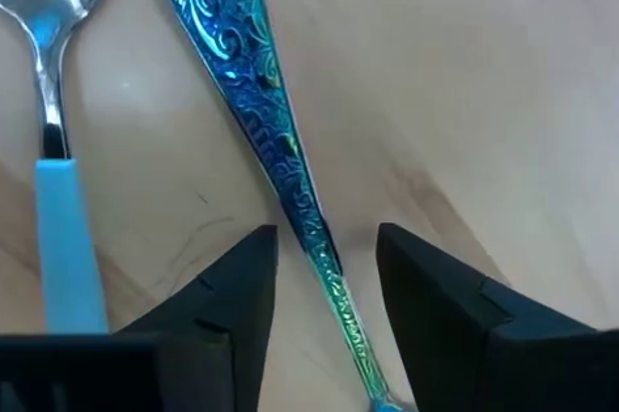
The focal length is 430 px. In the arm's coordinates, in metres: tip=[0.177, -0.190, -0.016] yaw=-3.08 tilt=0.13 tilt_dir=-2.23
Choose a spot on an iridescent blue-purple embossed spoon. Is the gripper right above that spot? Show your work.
Iridescent blue-purple embossed spoon: at (259, 126)
Where the gripper would land: (339, 250)
Gap right in the picture ≈ -0.019 m
Gap up in the picture ≈ 0.033 m
Picture right, in the arm's axes = (cos(yaw), sin(yaw)) = (cos(-3.08), sin(-3.08)) = (-0.998, -0.062)
Picture up, in the arm's axes = (-sin(yaw), cos(yaw)) = (0.062, -0.998)
Move = gap right × picture right + gap up × picture up = -0.019 × (-0.998, -0.062) + 0.033 × (0.062, -0.998) = (0.021, -0.032) m
New position = tip + move = (0.177, -0.190) + (0.021, -0.032) = (0.198, -0.222) m
Distance to move = √(0.021² + (-0.032)²) = 0.038 m
Lined up (within 0.02 m)? 0.038 ≥ 0.02, so no
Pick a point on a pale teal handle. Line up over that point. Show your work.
Pale teal handle: at (71, 249)
Where the gripper would land: (339, 250)
Gap right in the picture ≈ -0.061 m
Gap up in the picture ≈ 0.008 m
Picture right, in the arm's axes = (cos(yaw), sin(yaw)) = (cos(-3.08), sin(-3.08)) = (-0.998, -0.062)
Picture up, in the arm's axes = (-sin(yaw), cos(yaw)) = (0.062, -0.998)
Move = gap right × picture right + gap up × picture up = -0.061 × (-0.998, -0.062) + 0.008 × (0.062, -0.998) = (0.061, -0.004) m
New position = tip + move = (0.177, -0.190) + (0.061, -0.004) = (0.238, -0.194) m
Distance to move = √(0.061² + (-0.004)²) = 0.061 m
Lined up to begin with (within 0.02 m)? 0.061 ≥ 0.02, so no
